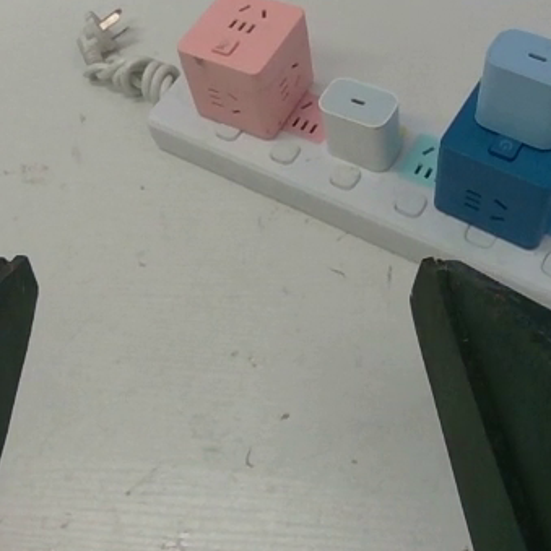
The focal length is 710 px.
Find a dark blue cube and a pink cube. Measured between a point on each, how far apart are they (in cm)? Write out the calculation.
Dark blue cube: at (501, 179), depth ~ 34.3 cm
Pink cube: at (242, 47), depth ~ 41.2 cm
Gap across the image ~ 14.7 cm
Depth gap = 41.2 - 34.3 = 6.9 cm
Straight-line distance = sqrt(gap across the image**2 + depth gap**2) = sqrt(14.7**2 + 6.9**2) = 16.2 cm
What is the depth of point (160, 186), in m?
0.478
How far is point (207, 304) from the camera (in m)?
0.422
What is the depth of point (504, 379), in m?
0.103
